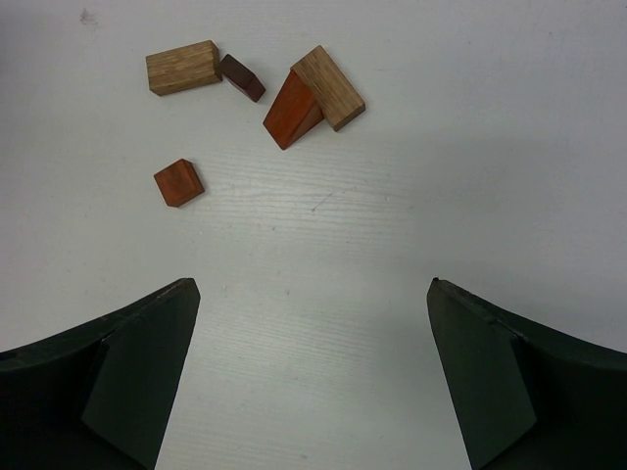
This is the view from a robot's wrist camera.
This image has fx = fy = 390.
- Which horizontal direction in the frame leads the reddish cube at [178, 182] to the reddish wedge?
A: left
B: right
- B
- quick one: in the image, would the small dark block at [241, 77] go down or up to get to the reddish cube at [178, 182]?
A: down
B: up
- A
- The tan cuboid is the goal: which vertical direction on screen gets the reddish cube at [178, 182] there?
A: up
B: down
- A
